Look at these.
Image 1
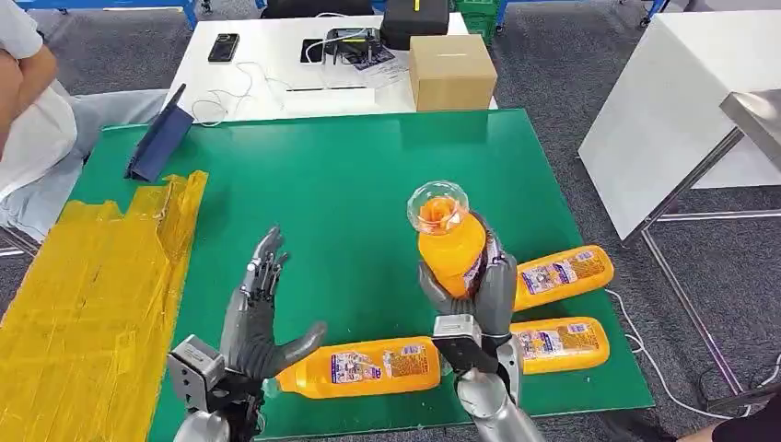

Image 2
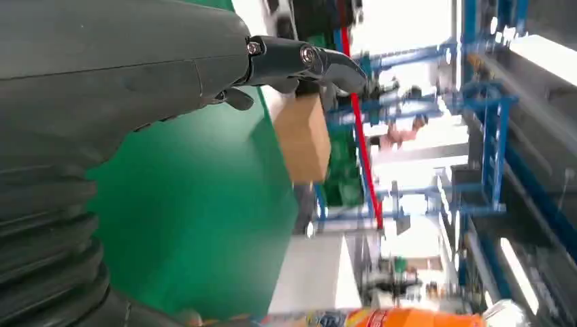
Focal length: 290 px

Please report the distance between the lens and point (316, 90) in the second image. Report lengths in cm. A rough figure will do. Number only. 111
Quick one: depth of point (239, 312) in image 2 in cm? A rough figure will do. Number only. 56
